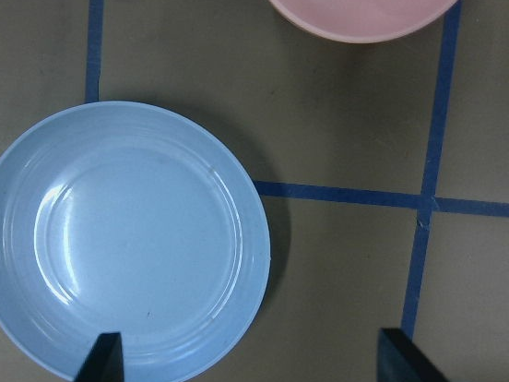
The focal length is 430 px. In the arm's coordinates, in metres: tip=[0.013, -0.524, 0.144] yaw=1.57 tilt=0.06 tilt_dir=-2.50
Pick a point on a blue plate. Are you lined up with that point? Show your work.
Blue plate: pixel (120, 222)
Where the gripper would land: (241, 257)
Offset right in the image ≈ -0.086 m
Offset up in the image ≈ 0.025 m
Image right, in the arm's axes = (cos(yaw), sin(yaw)) = (cos(1.57), sin(1.57)) = (0.001, 1.000)
Image up, in the arm's axes = (-sin(yaw), cos(yaw)) = (-1.000, 0.001)
Move = offset right · image right + offset up · image up = -0.086 · (0.001, 1.000) + 0.025 · (-1.000, 0.001) = (-0.025, -0.086) m
Goal = tip + move = (0.013, -0.524) + (-0.025, -0.086) = (-0.012, -0.610) m
Length of the move = √((-0.025)² + (-0.086)²) = 0.090 m
Lined up (within 0.02 m)? 0.090 ≥ 0.02, so no
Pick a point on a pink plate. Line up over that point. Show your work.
Pink plate: pixel (356, 4)
Where the gripper would land: (241, 257)
Offset right in the image ≈ 0.077 m
Offset up in the image ≈ 0.165 m
Image right, in the arm's axes = (cos(yaw), sin(yaw)) = (cos(1.57), sin(1.57)) = (0.001, 1.000)
Image up, in the arm's axes = (-sin(yaw), cos(yaw)) = (-1.000, 0.001)
Move = offset right · image right + offset up · image up = 0.077 · (0.001, 1.000) + 0.165 · (-1.000, 0.001) = (-0.165, 0.077) m
Goal = tip + move = (0.013, -0.524) + (-0.165, 0.077) = (-0.152, -0.447) m
Length of the move = √((-0.165)² + 0.077²) = 0.182 m
Lined up to begin with (within 0.02 m)? 0.182 ≥ 0.02, so no
